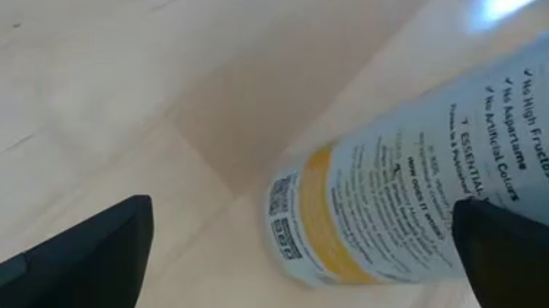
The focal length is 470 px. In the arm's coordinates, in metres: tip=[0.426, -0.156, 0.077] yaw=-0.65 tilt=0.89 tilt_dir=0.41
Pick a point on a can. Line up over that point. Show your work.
Can: at (489, 187)
Spot straight below the gripper: (173, 258)
Error right in the image ~ 0.036 m
Error up in the image ~ 0.006 m
Image right, in the arm's axes = (cos(yaw), sin(yaw)) = (cos(-0.65), sin(-0.65)) = (0.796, -0.605)
Image up, in the arm's axes = (-sin(yaw), cos(yaw)) = (0.605, 0.796)
Move = error right * image right + error up * image up = 0.036 * (0.796, -0.605) + 0.006 * (0.605, 0.796) = (0.032, -0.017) m
New position = tip + move = (0.426, -0.156) + (0.032, -0.017) = (0.458, -0.173) m
Length of the move = sqrt(0.032**2 + (-0.017)**2) = 0.036 m
Already lined up (within 0.02 m)? 0.036 >= 0.02, so no
